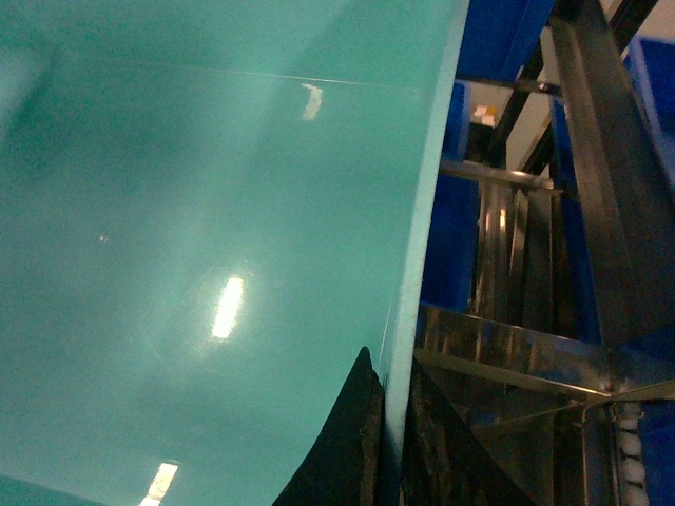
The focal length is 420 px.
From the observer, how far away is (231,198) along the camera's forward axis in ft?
0.678

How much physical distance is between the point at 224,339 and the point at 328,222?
6.9 centimetres

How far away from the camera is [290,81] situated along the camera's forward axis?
221 millimetres

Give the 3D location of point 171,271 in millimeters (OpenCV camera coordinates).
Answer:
(-82, 5, 198)

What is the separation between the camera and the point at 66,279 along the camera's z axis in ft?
0.665

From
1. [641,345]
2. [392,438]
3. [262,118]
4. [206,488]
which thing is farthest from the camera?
[641,345]

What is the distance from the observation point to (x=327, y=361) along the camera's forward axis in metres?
0.174

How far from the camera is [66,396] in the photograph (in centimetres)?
17.9

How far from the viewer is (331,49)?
20.2 cm

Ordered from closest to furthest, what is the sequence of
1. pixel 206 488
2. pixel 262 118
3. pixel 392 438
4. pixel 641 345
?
pixel 392 438
pixel 206 488
pixel 262 118
pixel 641 345

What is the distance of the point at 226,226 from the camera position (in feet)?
0.664

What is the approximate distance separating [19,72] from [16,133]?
1.50 inches

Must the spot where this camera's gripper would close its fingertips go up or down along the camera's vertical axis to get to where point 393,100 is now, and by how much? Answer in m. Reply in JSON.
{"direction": "up", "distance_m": 0.102}

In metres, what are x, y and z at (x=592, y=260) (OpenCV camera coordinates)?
(0.231, 0.000, 0.395)

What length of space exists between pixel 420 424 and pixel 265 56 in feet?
0.666

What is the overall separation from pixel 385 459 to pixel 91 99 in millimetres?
252

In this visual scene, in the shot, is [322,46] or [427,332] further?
[427,332]

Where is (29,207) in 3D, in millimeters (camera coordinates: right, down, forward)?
(-166, -28, 220)

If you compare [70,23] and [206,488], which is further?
[70,23]

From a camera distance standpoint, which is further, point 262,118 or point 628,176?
point 628,176

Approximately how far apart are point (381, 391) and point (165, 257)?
15.4cm

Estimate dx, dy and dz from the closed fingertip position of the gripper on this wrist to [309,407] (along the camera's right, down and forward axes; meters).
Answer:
(-0.023, 0.035, 0.066)

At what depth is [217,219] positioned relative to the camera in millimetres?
204

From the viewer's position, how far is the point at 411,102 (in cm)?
20.8

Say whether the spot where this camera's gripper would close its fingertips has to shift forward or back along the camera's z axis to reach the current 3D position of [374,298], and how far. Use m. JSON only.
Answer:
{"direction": "forward", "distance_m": 0.080}

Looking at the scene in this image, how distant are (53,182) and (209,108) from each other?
9.2 centimetres

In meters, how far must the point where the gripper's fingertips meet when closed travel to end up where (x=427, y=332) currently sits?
0.222
